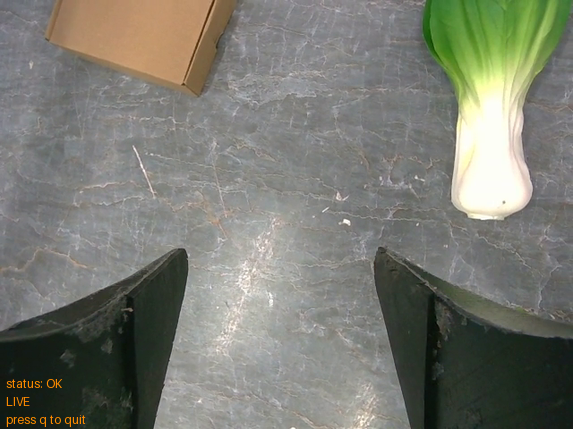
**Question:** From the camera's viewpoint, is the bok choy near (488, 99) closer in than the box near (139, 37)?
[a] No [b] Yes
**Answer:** b

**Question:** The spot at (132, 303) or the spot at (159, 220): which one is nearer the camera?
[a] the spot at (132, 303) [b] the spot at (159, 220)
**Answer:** a

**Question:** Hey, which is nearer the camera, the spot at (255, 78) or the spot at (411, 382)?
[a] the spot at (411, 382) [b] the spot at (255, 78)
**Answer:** a

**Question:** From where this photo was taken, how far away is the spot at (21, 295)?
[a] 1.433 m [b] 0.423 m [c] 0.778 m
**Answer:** b

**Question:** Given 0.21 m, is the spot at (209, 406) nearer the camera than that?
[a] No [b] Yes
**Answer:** a

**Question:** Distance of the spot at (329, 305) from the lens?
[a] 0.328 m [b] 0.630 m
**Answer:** a

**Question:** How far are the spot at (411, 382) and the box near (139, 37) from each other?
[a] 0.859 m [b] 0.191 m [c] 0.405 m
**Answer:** c

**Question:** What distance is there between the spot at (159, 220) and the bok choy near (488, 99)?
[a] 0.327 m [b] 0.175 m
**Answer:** a

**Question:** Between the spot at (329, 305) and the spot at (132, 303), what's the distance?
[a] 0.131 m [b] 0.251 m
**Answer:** b

